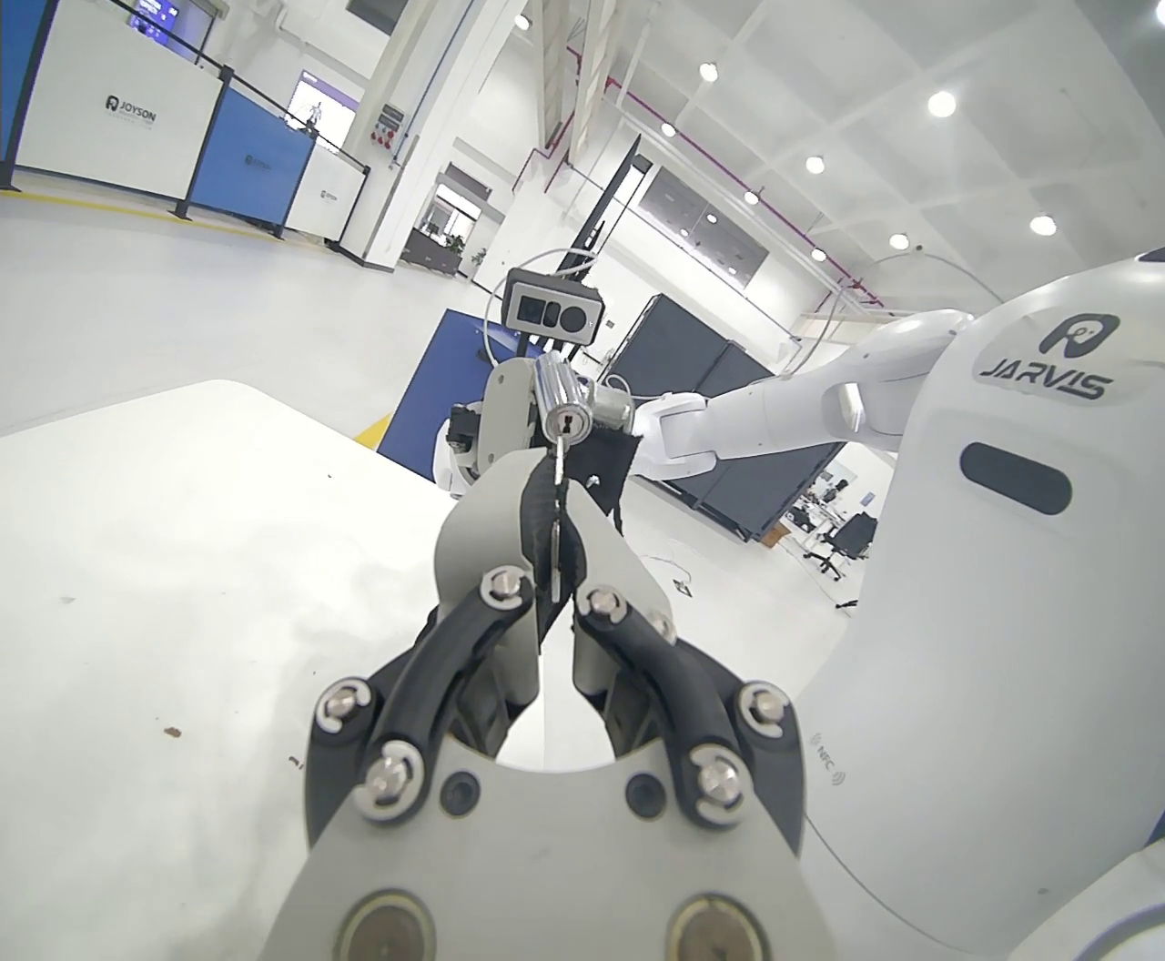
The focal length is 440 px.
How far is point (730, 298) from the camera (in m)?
6.33
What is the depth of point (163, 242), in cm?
264.0
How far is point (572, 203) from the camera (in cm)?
621.2
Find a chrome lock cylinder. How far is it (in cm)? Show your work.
Location: (566, 400)
Edges: (538, 407), (581, 393)
Span in pixels = √((581 - 538)² + (407 - 393)²) = 45 px
Actual span ≈ 1.8 cm
Distance from the camera = focal length × actual span / span in pixels = 440 × 1.8 / 45 = 17.6 cm
